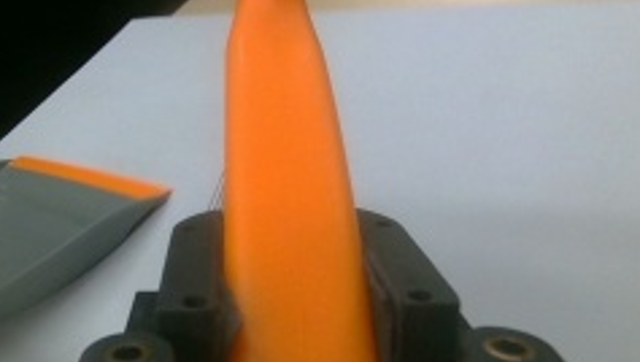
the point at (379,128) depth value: 31 cm
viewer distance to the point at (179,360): 7 cm
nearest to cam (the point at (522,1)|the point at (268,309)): the point at (268,309)
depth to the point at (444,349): 8 cm
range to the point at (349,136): 31 cm
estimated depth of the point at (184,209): 31 cm
